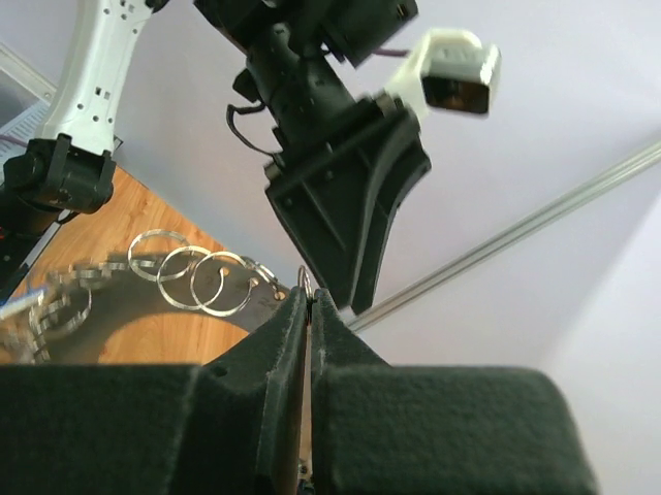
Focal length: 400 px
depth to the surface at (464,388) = 3.3cm
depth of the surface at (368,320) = 110.1cm
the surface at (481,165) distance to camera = 85.4cm
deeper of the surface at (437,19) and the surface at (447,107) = the surface at (437,19)
